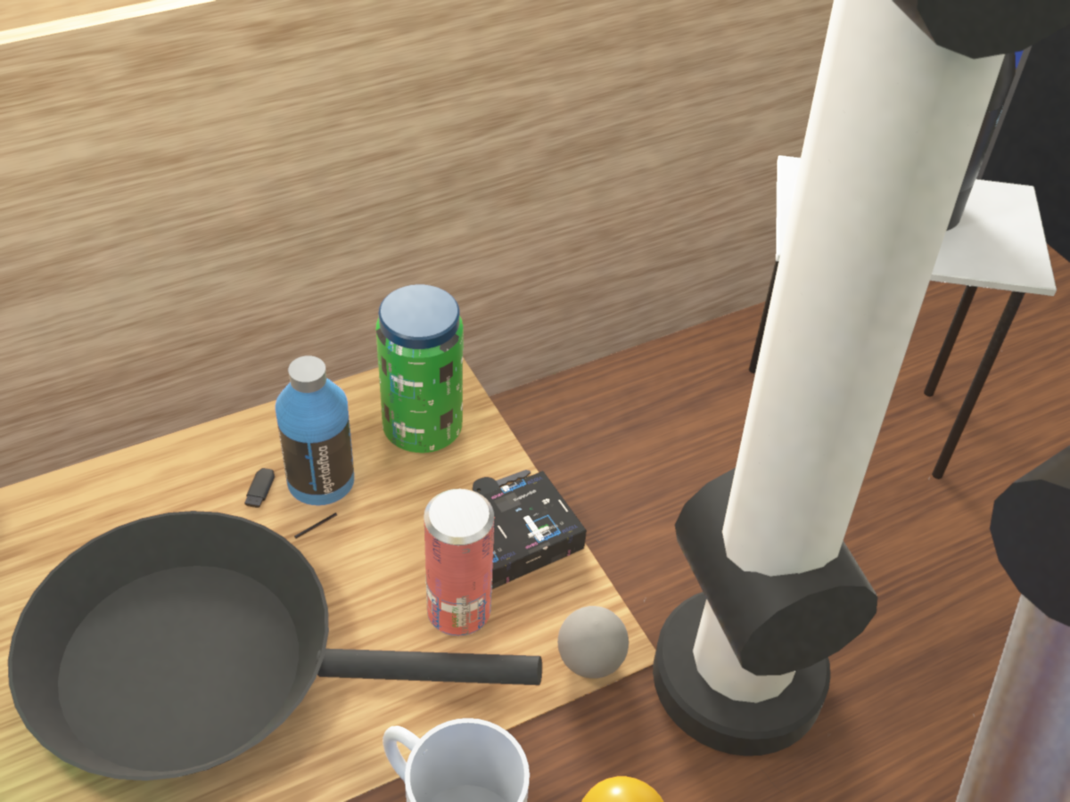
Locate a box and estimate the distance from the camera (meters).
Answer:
(531, 527), 1.063 meters

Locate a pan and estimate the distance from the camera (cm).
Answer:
(191, 647), 99.6 cm

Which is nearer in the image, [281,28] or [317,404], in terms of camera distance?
[317,404]

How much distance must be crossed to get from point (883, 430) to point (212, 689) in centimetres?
66.1

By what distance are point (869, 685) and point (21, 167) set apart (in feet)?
2.877

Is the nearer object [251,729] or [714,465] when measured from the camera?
[251,729]

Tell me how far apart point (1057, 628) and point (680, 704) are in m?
0.409

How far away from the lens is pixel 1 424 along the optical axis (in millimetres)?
1333

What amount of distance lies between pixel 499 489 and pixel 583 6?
0.555m

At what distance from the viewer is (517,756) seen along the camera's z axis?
2.798 ft

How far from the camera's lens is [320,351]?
148.7 centimetres

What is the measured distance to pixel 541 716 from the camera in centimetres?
97.5

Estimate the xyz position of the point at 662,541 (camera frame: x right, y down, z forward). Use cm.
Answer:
(11.3, 12.4, 109.7)

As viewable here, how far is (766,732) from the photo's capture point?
93.5 cm

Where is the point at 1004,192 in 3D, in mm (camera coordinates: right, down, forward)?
(399, -177, 1055)

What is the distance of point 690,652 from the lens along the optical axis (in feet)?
3.209

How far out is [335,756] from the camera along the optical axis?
942 millimetres

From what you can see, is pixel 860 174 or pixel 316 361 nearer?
pixel 860 174

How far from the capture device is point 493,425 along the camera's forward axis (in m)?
1.179
